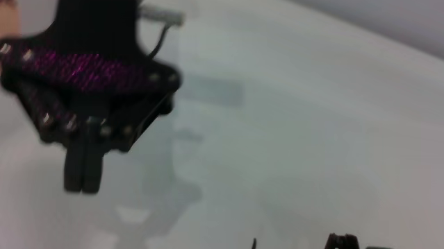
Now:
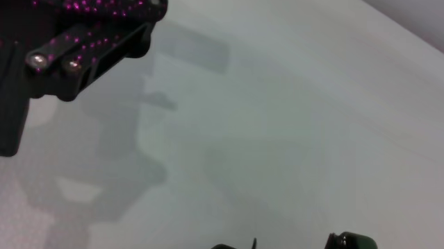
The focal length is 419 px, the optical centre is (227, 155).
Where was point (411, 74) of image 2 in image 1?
[431, 91]
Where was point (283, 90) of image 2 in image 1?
[307, 127]
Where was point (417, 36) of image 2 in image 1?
[432, 54]
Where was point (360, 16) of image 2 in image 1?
[371, 46]
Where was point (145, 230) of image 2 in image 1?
out of view
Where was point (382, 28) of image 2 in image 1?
[395, 53]
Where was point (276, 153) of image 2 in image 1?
[309, 185]
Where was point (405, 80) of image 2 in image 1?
[426, 98]
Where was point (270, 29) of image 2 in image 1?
[287, 74]
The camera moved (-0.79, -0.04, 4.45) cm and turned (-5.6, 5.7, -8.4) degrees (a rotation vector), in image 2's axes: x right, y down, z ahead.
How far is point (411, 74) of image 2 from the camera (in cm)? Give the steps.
Same point in image 1: (431, 91)
Lens distortion: small
Without the rotation = (431, 91) rotated by (5.6, -5.7, 8.4) degrees = (394, 79)
Shift in x = 394 - 411 = -17 px
Pixels from centre = 394 - 227 = 167 px
Depth = (focal length * move right - pixels from centre * move ahead) / shift = (419 * (-0.79) - 167 * 4.45) / (-17) = (-331.01 - 743.15) / (-17) = -1074.16 / (-17) = 63.2 cm
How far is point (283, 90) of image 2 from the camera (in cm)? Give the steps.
Same point in image 1: (307, 127)
Lens distortion: small
Without the rotation = (307, 127) rotated by (5.6, -5.7, 8.4) degrees = (271, 95)
Shift in x = 271 - 283 = -12 px
Pixels from centre = 271 - 227 = 44 px
Depth = (focal length * move right - pixels from centre * move ahead) / shift = (419 * (-0.79) - 44 * 4.45) / (-12) = (-331.01 - 195.8) / (-12) = -526.81 / (-12) = 43.9 cm
